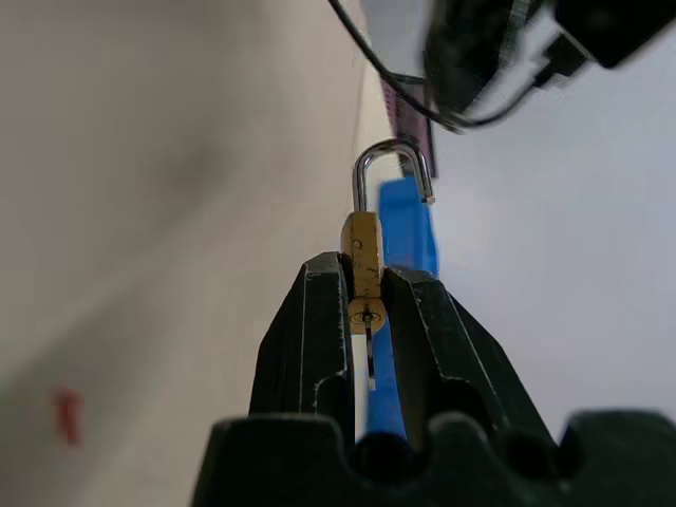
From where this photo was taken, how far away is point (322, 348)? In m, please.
0.064 meters
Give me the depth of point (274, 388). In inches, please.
2.4 inches
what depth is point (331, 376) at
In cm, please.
6.1 centimeters
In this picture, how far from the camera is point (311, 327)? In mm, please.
68 millimeters
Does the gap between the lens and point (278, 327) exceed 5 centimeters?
Yes
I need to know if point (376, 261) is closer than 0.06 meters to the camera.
No
